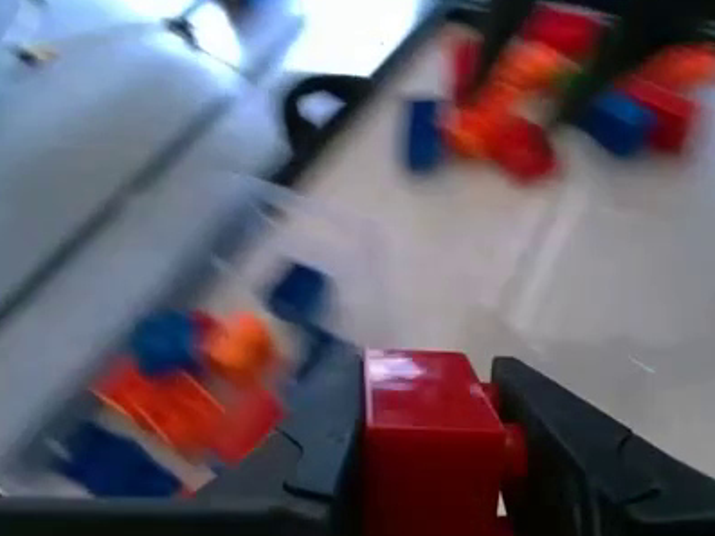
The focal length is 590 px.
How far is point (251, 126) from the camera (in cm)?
203.7
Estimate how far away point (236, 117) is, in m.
2.082
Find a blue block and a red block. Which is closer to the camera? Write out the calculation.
Blue block: at (620, 121), depth ≈ 39.8 cm
Red block: at (436, 441), depth ≈ 7.5 cm
Compare the depths: 7.5 < 39.8
Closer to the camera: red block
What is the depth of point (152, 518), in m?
0.035
